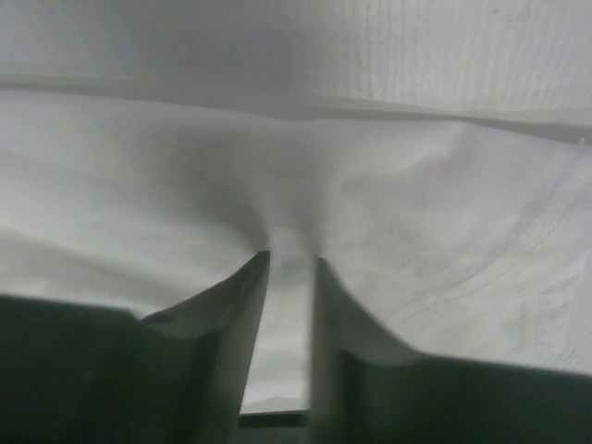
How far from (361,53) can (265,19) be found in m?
0.026

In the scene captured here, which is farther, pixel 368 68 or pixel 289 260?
pixel 289 260

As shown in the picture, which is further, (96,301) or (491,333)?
(491,333)

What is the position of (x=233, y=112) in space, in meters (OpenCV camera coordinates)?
(-0.020, -0.036, 0.112)

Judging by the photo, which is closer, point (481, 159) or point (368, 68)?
point (368, 68)

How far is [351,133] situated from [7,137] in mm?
109

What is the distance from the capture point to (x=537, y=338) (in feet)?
0.684

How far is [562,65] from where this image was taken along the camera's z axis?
0.102 meters

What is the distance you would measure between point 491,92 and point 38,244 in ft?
0.590

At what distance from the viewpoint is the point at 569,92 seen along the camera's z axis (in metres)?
0.108

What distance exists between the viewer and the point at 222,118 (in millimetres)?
115

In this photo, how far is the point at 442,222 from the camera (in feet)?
0.488

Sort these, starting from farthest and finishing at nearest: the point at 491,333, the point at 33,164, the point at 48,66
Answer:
1. the point at 491,333
2. the point at 33,164
3. the point at 48,66

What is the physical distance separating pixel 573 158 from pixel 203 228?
14.1cm

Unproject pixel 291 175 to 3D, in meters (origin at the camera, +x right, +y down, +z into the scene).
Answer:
(-0.002, -0.019, 0.134)

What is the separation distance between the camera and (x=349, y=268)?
0.537 ft

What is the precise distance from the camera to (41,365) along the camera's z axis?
34 millimetres

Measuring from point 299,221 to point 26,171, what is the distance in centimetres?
9.9

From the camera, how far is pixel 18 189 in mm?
128

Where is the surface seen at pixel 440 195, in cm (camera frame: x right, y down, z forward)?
(5.5, -1.2, 13.8)

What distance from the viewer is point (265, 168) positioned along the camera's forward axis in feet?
0.433

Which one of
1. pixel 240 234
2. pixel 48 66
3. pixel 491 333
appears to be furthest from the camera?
pixel 491 333

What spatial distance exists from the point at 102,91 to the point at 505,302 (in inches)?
7.80
